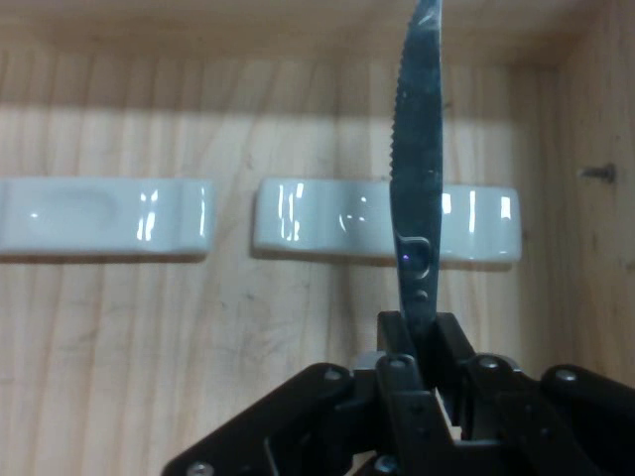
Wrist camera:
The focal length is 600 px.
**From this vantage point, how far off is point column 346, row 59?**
29.3 cm

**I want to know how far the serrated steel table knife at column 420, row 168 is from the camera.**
16.9 cm

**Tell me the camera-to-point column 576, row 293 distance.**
26.2 cm

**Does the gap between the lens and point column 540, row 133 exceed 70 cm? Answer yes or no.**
no

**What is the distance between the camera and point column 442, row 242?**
26.2 cm

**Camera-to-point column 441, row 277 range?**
26.7 cm

